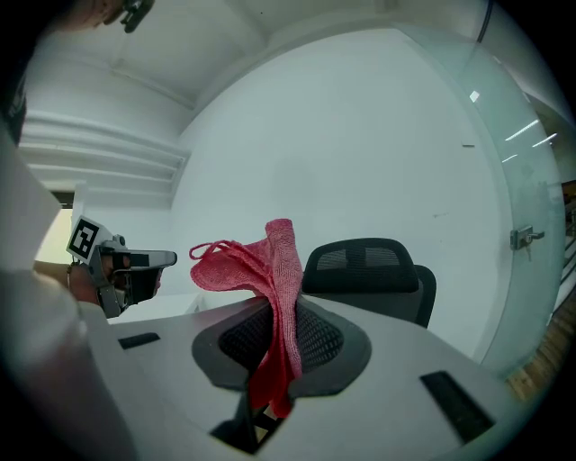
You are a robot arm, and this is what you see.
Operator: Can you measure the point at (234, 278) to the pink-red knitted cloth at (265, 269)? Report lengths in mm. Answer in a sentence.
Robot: Between the point at (234, 278) and the pink-red knitted cloth at (265, 269), the distance is 27 mm.
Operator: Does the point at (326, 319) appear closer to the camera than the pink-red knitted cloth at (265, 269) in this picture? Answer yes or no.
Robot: yes
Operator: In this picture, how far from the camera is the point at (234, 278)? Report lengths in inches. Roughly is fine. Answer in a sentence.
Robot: From the lens, the point at (234, 278) is about 4 in away.
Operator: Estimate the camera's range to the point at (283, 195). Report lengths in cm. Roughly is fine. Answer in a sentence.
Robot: The distance between the lens and the point at (283, 195) is 65 cm.
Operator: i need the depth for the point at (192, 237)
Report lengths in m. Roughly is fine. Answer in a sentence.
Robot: The point at (192, 237) appears at a camera distance of 1.01 m.
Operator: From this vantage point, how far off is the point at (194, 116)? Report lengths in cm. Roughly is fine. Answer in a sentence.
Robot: Measured from the camera, the point at (194, 116) is 138 cm away.
